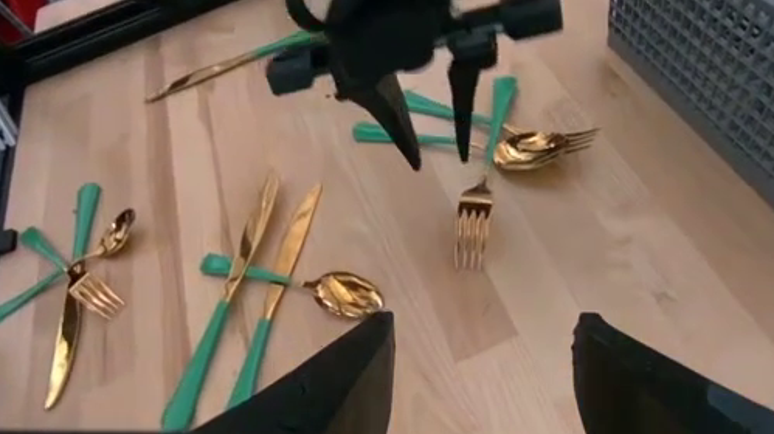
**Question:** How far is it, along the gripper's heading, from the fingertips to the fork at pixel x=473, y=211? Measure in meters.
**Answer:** Around 0.281 m

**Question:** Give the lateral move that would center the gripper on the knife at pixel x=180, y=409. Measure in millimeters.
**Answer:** Left: 198 mm

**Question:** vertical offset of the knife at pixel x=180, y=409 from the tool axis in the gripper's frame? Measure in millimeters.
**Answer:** Down: 183 mm

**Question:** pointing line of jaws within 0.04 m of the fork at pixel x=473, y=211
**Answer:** No

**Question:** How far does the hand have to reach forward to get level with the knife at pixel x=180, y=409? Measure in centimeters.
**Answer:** Around 20.0 cm

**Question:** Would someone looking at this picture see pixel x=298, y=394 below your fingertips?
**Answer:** Yes

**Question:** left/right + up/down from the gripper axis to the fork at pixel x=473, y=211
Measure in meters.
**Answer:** Right: 0.016 m, down: 0.057 m

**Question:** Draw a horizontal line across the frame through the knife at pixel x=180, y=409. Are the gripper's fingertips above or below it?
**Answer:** Above

